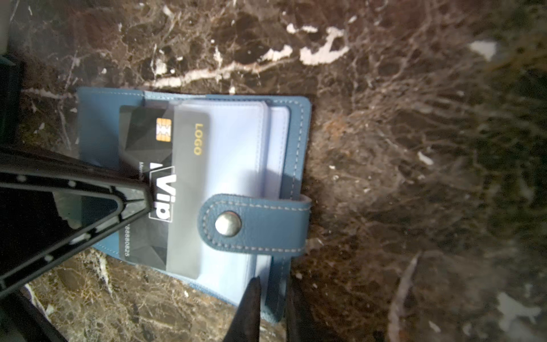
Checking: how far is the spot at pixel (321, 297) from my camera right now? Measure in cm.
9.2 centimeters.
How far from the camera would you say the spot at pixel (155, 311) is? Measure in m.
0.131 meters.
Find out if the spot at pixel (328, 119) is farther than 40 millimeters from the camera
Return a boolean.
True
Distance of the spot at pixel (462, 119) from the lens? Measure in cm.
7.2 centimeters.
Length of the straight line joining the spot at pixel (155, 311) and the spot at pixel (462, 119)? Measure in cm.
19.4 centimeters.
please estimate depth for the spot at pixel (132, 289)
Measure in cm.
13.8 centimeters.
